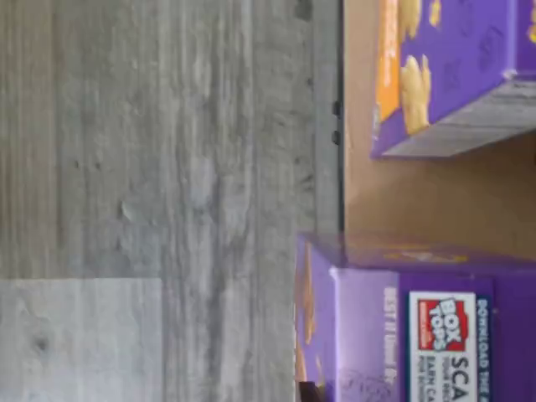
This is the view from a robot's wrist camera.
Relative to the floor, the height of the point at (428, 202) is 0.069 m.
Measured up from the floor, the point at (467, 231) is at 0.070 m.
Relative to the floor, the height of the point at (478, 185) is 0.070 m.
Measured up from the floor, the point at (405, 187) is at 0.069 m.
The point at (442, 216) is 0.070 m above the floor.
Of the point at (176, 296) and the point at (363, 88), the point at (363, 88) is higher.
